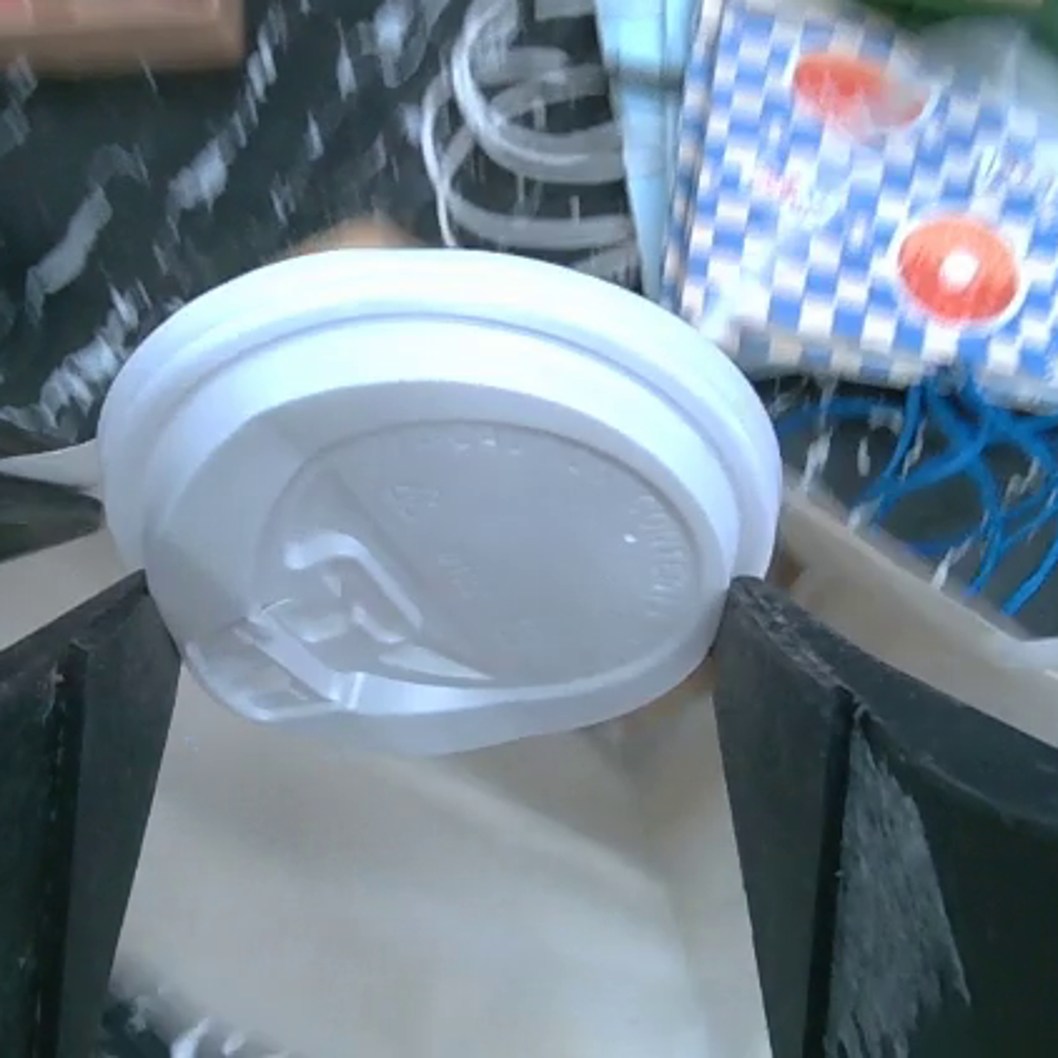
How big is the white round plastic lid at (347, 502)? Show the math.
Real size ≈ 8.2 cm
Opposite edges: (106, 502), (775, 502)
Size in the image = 775 - 106 = 669 px
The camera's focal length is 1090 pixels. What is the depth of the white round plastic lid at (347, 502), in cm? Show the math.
Depth = focal length · real size / size in the image = 1090 · 8.2 / 669 = 13.4 cm
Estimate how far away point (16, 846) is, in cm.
9.4
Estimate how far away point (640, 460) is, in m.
0.12
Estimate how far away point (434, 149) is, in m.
0.49
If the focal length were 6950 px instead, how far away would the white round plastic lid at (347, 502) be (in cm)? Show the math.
Depth = focal length · real size / size in the image = 6950 · 8.2 / 669 = 85.2 cm
